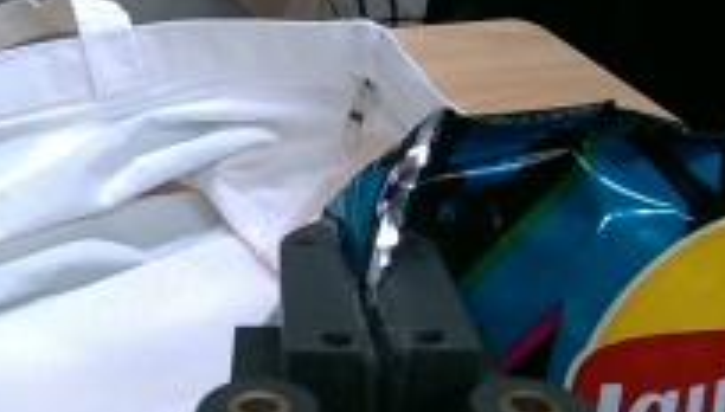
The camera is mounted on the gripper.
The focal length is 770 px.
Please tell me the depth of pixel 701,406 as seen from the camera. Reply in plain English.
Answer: 4.8 inches or so.
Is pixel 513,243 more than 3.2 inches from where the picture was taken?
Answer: yes
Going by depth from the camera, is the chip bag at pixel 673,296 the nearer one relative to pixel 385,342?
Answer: no
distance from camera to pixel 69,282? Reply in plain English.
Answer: Its depth is about 12.6 inches.
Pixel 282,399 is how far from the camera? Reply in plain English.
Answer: Its depth is about 2.8 inches.
